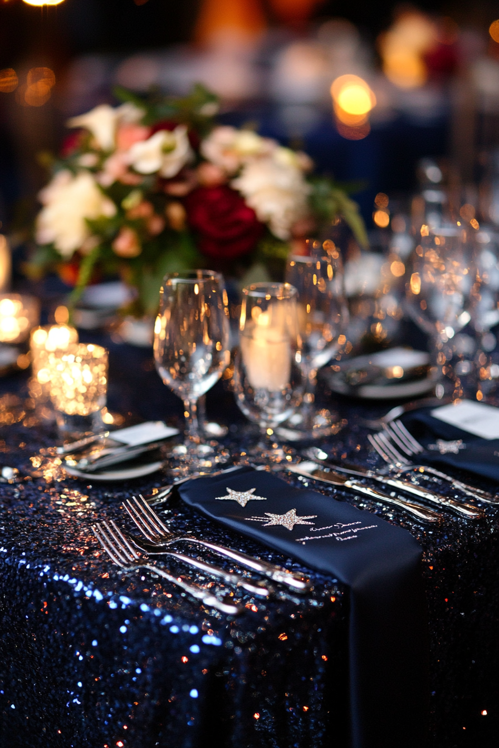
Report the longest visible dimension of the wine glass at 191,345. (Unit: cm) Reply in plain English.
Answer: 19.8 cm or so.
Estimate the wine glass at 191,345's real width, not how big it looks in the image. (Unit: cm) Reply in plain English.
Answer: Something like 7.3 cm.
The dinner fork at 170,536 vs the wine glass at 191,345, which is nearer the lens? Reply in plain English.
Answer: the dinner fork
